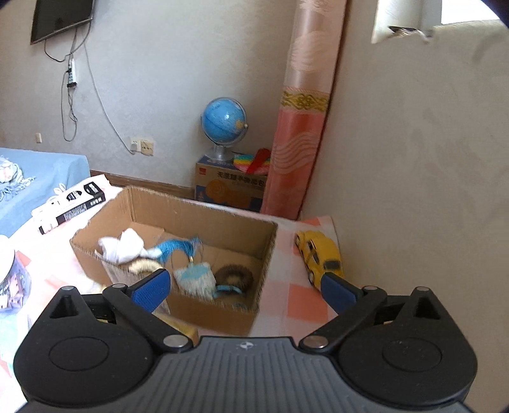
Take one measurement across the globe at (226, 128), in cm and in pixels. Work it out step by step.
Physical size ≈ 19.1 cm
Edge pixels: (203, 131), (247, 126)
Size in the image = √((247 - 203)² + (131 - 126)²) = 44 px
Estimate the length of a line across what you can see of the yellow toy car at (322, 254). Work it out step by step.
Physical size ≈ 5.3 cm
Edge pixels: (304, 262), (338, 249)
Size in the image = √((338 - 304)² + (262 - 249)²) = 36 px
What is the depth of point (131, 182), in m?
1.398
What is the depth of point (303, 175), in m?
0.789
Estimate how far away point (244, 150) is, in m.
1.189
